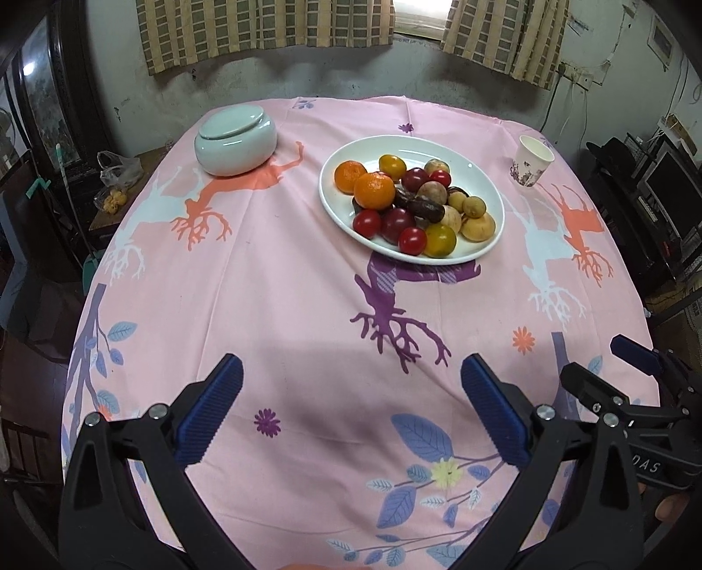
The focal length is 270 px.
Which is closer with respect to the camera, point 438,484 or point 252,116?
point 438,484

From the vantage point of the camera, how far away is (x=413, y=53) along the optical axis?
702 mm

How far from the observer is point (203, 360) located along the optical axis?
0.775 ft

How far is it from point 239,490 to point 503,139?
724mm

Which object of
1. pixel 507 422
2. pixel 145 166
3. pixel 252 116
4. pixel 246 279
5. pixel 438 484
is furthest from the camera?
pixel 145 166

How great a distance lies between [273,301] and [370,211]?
0.144m

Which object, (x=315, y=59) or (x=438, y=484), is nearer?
(x=438, y=484)

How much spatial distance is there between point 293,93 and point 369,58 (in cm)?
32.3

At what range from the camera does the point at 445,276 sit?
0.987 feet

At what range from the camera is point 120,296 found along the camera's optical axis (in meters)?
0.251

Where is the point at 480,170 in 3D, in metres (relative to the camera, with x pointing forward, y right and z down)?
(0.363, 0.202, -0.171)

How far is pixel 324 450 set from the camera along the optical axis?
0.204 metres

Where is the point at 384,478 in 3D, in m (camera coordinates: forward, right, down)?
(0.193, 0.030, 0.180)

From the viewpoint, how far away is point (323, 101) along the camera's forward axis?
0.505m

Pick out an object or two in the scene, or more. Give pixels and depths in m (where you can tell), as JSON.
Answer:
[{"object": "white oval plate", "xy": [342, 145]}, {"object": "paper cup", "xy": [530, 160], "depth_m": 0.343}, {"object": "pale green lidded ceramic jar", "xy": [235, 139], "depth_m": 0.328}]

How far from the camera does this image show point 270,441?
205 mm

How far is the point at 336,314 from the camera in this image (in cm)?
27.2

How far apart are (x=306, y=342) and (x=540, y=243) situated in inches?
14.12
